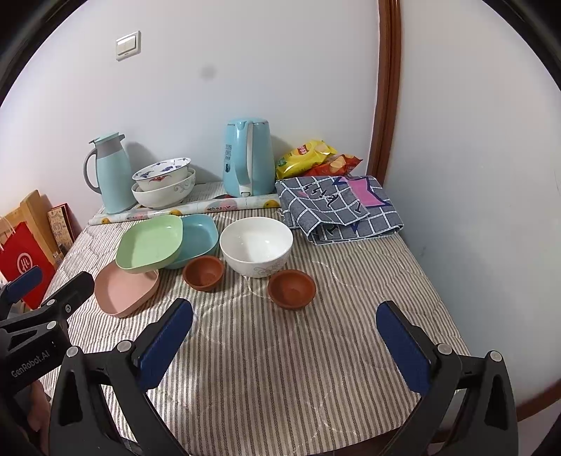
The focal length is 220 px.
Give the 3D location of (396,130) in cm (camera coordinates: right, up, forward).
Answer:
(35.7, 34.7, 56.0)

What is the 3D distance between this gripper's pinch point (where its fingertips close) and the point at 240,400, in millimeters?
189

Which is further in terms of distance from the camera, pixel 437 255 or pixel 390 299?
pixel 437 255

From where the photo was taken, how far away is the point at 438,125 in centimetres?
38.0

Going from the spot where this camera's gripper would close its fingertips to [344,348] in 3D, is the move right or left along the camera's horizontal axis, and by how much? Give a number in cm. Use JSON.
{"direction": "right", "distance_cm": 8.3}

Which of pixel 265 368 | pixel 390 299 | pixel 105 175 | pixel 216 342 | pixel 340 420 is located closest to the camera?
pixel 340 420

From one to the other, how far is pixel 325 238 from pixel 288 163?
0.848 feet

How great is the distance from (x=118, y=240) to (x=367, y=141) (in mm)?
818

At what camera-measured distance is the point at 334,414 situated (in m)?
0.195

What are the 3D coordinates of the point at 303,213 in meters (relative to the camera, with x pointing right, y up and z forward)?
(0.036, 0.051, 0.419)

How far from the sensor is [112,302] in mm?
292

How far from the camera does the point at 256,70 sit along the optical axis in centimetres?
47.5

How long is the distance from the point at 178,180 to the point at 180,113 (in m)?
0.226

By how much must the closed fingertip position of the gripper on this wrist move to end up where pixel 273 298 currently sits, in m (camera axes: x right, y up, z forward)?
(-0.017, -0.049, 0.173)

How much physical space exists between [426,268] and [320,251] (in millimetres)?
347

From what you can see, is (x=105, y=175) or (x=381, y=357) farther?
(x=105, y=175)

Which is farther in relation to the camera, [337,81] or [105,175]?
[337,81]

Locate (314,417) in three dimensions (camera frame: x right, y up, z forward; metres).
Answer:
(0.036, -0.215, 0.192)

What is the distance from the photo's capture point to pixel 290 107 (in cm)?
55.9

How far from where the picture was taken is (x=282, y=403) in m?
0.208

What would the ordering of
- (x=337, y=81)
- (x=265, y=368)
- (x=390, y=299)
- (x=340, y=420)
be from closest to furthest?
(x=340, y=420) → (x=265, y=368) → (x=390, y=299) → (x=337, y=81)

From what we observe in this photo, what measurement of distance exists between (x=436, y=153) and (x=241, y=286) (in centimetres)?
54.8

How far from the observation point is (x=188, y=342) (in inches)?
10.33

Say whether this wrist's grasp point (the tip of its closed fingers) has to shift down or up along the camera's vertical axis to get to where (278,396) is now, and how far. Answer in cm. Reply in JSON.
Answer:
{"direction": "down", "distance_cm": 15.8}

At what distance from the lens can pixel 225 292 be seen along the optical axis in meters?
0.339

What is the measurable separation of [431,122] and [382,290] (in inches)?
17.47

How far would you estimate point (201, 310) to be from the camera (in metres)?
0.306
